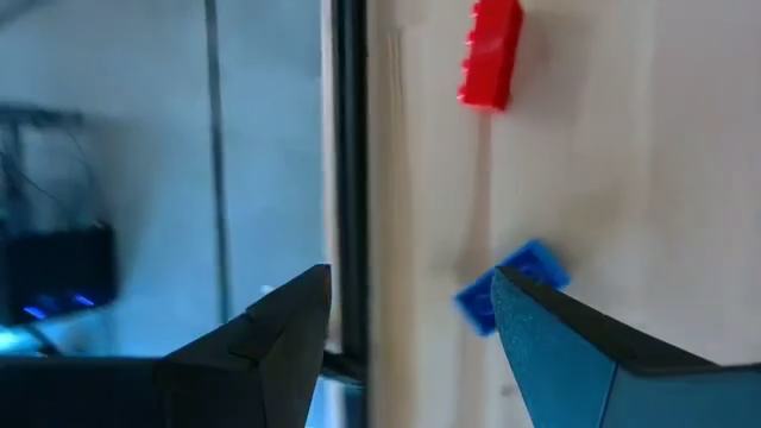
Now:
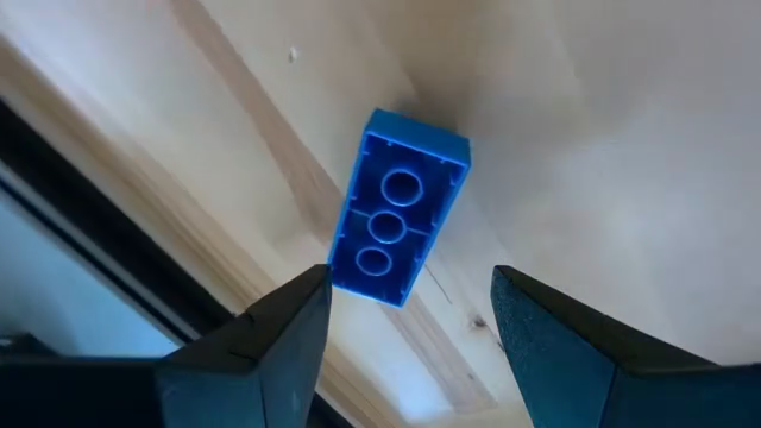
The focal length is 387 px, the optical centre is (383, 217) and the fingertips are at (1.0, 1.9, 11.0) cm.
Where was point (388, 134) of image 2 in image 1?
[538, 250]
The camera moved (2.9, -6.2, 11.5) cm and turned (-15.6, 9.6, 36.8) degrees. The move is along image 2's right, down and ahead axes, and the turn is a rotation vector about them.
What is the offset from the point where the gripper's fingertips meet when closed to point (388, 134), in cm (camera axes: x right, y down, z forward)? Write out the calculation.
In image 1: (538, 250)
Lens distortion: small
Corrected for the turn = (538, 250) rotated by (15.6, -9.6, -36.8) degrees = (432, 72)
Shift in y = 72 − 134 = -62 px
Pixels from centre = 72 − 217 = -145 px
Depth = (focal length × move down − pixels from centre × move ahead) ÷ shift = (387 × (-6.2) − (-145) × 11.5) ÷ (-62) = (-2399.4 − (-1667.5)) ÷ (-62) = -731.9 ÷ (-62) = 11.8 cm
Right of the camera = (x − centre x) × depth ÷ focal length = (388 − 383) × 11.8 ÷ 387 = 0.2 cm
Down from the camera = (y − centre y) × depth ÷ focal length = (134 − 217) × 11.8 ÷ 387 = -2.5 cm
From the fingertips = (right, down, depth) − fingertips = (0.2, -2.5, 11.8) − (1.0, 1.9, 11.0) = (-0.8, -4.4, 0.8) cm
Would the fingertips close on that exact spot? no
